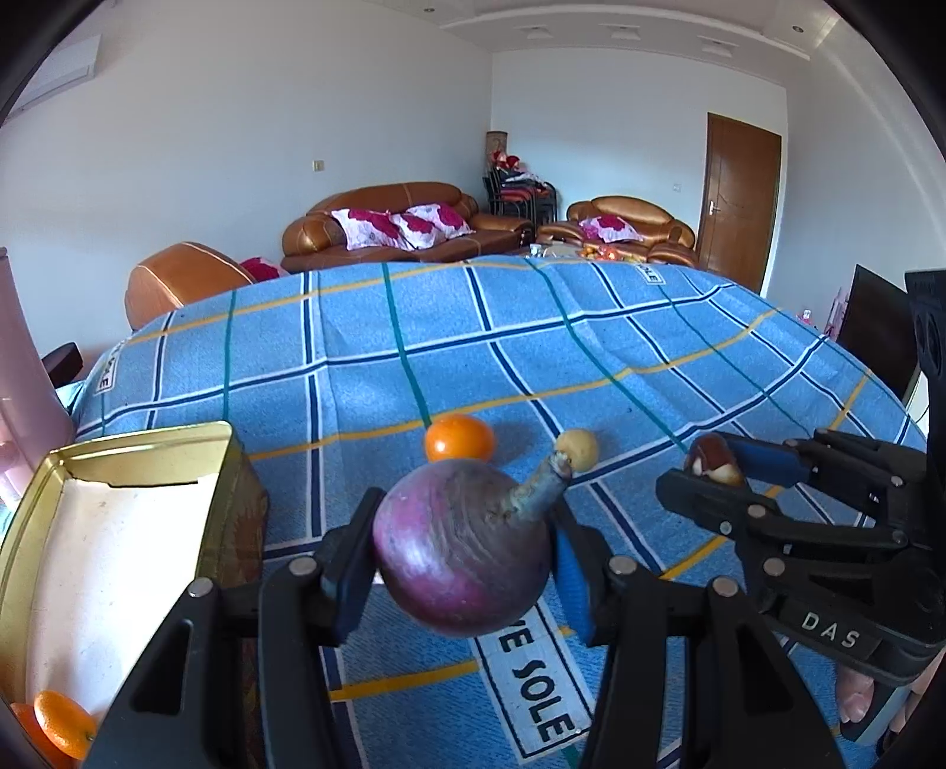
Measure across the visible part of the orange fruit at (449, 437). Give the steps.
Physical size: about 3.8 cm
Edge pixels: (424, 437), (494, 437)
Size in pixels = 494 - 424 = 70 px
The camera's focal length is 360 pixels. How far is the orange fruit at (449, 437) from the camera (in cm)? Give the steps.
Distance from the camera = focal length * physical size / size in pixels = 360 * 3.8 / 70 = 19.5 cm
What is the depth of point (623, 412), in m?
0.25
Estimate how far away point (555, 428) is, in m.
0.23
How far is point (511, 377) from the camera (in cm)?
28.1
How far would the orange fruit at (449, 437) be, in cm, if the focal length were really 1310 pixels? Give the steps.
Distance from the camera = focal length * physical size / size in pixels = 1310 * 3.8 / 70 = 71.1 cm
